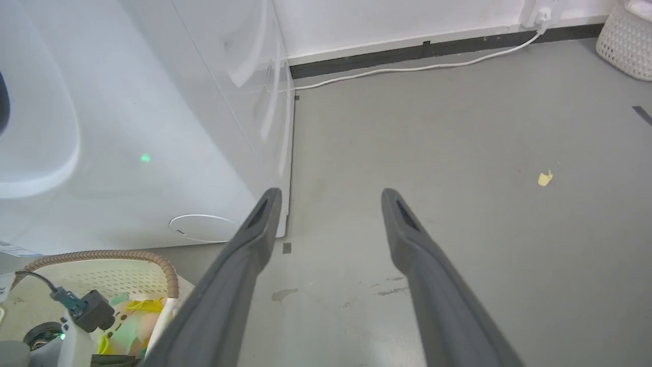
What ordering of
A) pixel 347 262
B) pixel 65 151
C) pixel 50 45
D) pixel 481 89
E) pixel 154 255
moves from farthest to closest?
pixel 481 89 > pixel 347 262 > pixel 154 255 > pixel 65 151 > pixel 50 45

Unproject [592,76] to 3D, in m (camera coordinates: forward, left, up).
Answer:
(0.590, -0.679, 0.266)

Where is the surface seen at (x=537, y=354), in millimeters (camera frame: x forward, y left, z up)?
(323, -294, -238)

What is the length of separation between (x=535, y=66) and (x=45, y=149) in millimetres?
991

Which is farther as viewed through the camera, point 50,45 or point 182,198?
point 182,198

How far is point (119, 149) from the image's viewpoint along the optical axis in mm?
248

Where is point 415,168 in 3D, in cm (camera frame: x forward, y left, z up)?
(52.6, -19.4, 2.8)

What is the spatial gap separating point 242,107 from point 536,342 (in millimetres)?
514

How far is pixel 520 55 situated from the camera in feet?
2.198

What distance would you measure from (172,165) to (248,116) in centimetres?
11.7

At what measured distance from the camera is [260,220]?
90mm

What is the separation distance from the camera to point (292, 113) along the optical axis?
669 millimetres

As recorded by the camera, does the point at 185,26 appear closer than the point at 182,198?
Yes

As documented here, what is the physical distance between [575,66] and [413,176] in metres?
0.567

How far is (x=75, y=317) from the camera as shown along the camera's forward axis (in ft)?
0.849

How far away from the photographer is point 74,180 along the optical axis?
0.938 feet

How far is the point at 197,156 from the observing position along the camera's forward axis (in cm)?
26.1

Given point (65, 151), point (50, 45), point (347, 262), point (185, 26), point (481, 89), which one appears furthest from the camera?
point (481, 89)

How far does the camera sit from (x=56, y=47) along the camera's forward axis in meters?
0.164

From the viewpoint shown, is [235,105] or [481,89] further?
[481,89]

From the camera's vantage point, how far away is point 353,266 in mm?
432

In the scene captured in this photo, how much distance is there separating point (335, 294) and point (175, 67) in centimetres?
37.7

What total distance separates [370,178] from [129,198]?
1.350 ft
